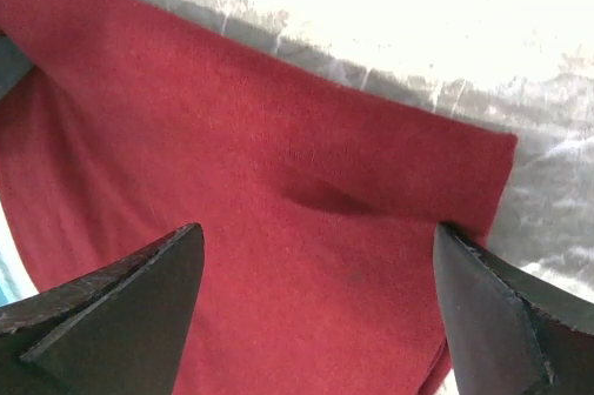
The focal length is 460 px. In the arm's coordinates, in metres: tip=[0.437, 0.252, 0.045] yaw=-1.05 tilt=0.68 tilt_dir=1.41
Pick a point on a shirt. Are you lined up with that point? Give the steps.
Shirt: pixel (266, 202)
Going straight down, the gripper lands at: (344, 211)
Offset right in the image ≈ -0.033 m
Offset up in the image ≈ -0.006 m
Image right, in the arm's axes = (cos(yaw), sin(yaw)) = (cos(-1.05), sin(-1.05)) = (0.498, -0.867)
Image up, in the arm's axes = (-sin(yaw), cos(yaw)) = (0.867, 0.498)
Move = offset right * image right + offset up * image up = -0.033 * (0.498, -0.867) + (-0.006) * (0.867, 0.498) = (-0.022, 0.026) m
Target = tip + move = (0.437, 0.252) + (-0.022, 0.026) = (0.415, 0.278) m
Distance to move = sqrt((-0.022)^2 + 0.026^2) = 0.034 m
Lined up (within 0.02 m)? 0.034 >= 0.02, so no
